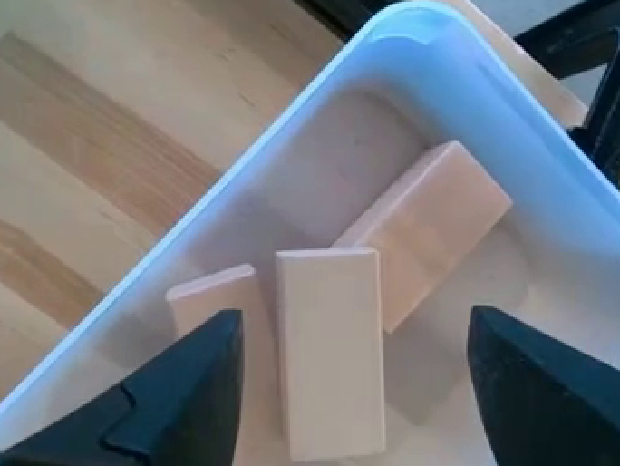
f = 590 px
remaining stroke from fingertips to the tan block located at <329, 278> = 6.5 cm
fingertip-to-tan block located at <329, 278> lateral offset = 0.4 cm left
